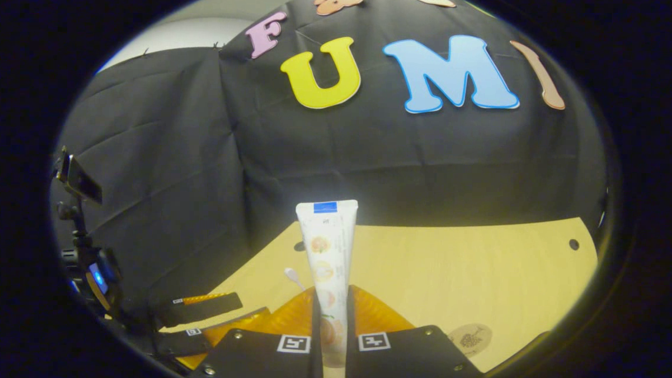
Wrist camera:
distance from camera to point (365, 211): 69.9 cm
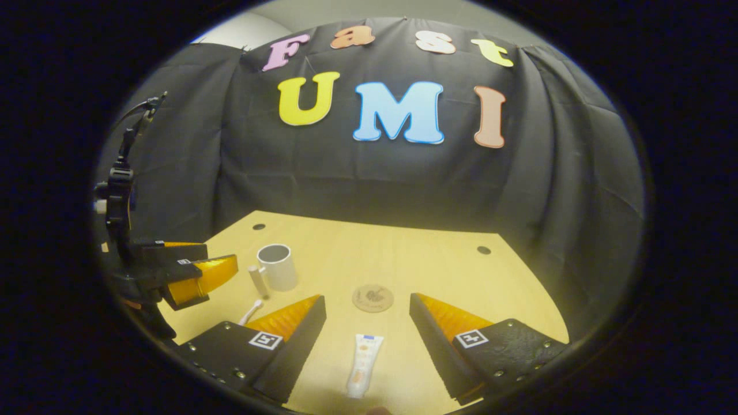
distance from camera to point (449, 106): 59.5 cm
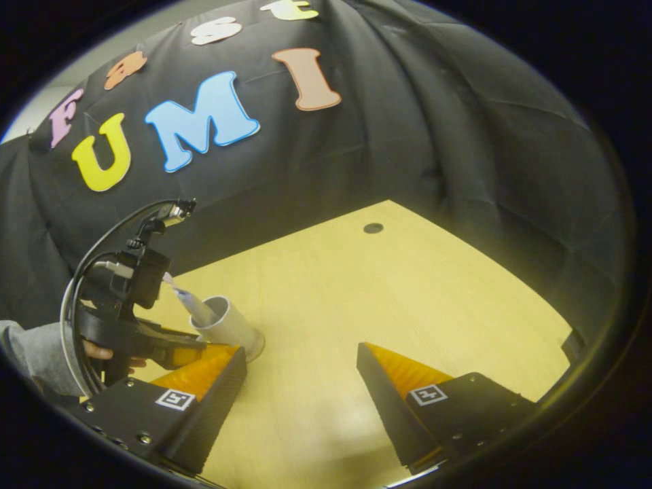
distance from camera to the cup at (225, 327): 26.8 cm
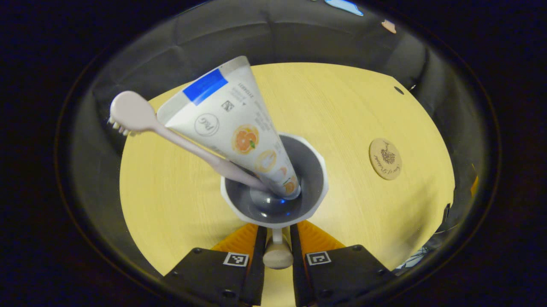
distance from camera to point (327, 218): 19.0 cm
